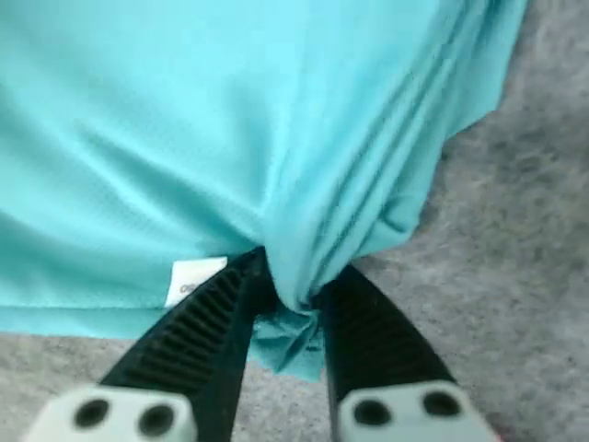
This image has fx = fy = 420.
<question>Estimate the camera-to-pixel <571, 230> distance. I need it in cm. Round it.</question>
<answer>Approx. 10 centimeters</answer>
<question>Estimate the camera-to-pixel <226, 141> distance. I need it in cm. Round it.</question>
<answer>Approx. 11 centimeters</answer>
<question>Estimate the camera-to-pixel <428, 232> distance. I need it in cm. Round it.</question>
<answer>Approx. 10 centimeters</answer>
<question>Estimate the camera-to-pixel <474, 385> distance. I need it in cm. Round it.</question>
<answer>Approx. 14 centimeters</answer>
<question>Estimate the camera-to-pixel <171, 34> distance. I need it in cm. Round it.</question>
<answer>Approx. 10 centimeters</answer>
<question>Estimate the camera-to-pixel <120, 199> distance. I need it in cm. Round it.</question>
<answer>Approx. 12 centimeters</answer>
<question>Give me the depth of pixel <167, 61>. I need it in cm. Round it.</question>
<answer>Approx. 10 centimeters</answer>
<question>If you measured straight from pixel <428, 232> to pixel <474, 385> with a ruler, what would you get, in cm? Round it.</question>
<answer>Approx. 7 centimeters</answer>
